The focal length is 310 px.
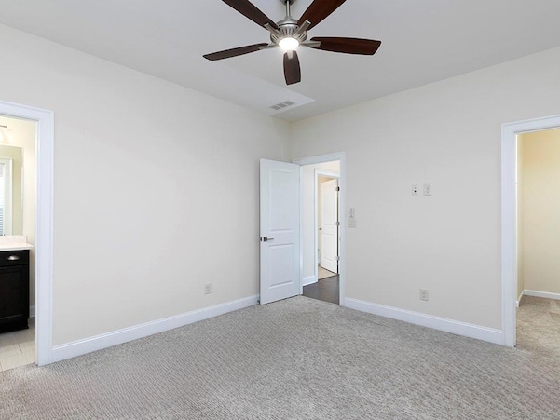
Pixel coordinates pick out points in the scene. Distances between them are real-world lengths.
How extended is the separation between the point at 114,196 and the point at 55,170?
51 cm

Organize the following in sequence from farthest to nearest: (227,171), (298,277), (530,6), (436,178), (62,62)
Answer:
(298,277)
(227,171)
(436,178)
(62,62)
(530,6)

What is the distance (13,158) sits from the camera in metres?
3.85

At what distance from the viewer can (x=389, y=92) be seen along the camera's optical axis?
3.72 metres

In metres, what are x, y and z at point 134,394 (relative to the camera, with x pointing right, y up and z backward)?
(-1.02, -1.30, -2.17)

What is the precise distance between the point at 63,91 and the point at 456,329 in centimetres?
441

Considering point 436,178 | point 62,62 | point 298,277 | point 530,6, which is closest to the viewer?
point 530,6

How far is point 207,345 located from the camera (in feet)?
9.78

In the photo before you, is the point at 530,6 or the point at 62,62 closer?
the point at 530,6

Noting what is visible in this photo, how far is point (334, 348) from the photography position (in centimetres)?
289

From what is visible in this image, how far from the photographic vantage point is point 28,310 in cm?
338

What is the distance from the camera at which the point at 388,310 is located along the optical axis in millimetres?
3760

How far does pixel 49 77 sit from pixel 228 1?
2.00 meters

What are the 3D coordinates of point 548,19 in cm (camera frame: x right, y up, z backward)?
(200, 142, -233)

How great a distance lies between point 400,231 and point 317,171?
7.63 ft

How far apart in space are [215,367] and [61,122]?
248 centimetres

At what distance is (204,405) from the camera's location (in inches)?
80.6

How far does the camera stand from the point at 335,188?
636 centimetres

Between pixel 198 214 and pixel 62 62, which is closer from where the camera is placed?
pixel 62 62

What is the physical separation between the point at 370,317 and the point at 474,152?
2167 mm

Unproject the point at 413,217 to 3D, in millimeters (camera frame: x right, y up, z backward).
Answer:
(1540, -87, -3589)

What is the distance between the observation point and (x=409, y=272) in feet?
11.8

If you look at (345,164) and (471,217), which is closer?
(471,217)
